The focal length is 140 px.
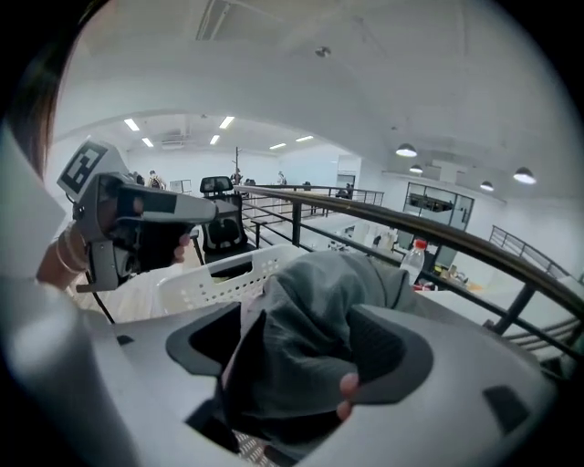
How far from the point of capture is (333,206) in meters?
0.770

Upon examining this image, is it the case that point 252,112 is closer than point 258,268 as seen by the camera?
No

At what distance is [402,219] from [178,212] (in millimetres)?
715

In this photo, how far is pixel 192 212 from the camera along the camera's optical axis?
12.7 centimetres

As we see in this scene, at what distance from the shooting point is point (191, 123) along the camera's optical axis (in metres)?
3.484

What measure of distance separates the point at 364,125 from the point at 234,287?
4.920 meters

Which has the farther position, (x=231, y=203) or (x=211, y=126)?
(x=211, y=126)

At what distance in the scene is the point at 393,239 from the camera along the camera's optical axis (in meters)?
6.558

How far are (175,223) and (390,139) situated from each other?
5.981 m

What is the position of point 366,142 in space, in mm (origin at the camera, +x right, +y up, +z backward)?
(2351, 2992, -3603)

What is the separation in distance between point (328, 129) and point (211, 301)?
12.102 feet

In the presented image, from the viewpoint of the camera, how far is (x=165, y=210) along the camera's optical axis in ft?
0.351

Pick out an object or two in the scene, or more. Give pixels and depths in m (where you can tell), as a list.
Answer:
- bunched grey garment [328,300]
- bottle [415,259]: 0.330 m

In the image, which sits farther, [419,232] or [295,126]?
[295,126]

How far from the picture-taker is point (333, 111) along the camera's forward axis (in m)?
2.433

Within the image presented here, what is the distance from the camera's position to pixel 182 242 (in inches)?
5.92

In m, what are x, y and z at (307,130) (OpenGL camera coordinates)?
(0.314, 2.174, -2.428)

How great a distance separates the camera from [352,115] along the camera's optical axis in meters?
2.717
